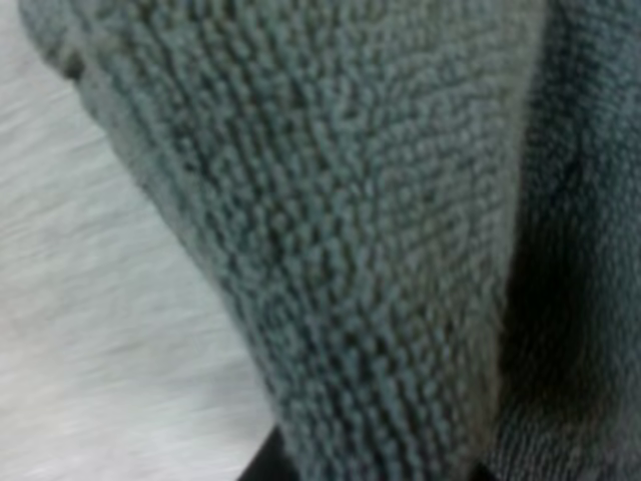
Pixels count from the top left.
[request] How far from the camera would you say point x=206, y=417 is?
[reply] 100 mm.
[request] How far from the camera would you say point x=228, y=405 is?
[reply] 99 mm.
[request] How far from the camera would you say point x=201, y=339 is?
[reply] 94 mm.
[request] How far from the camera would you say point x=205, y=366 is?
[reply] 96 mm.
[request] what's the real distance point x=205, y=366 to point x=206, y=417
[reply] 10 mm.
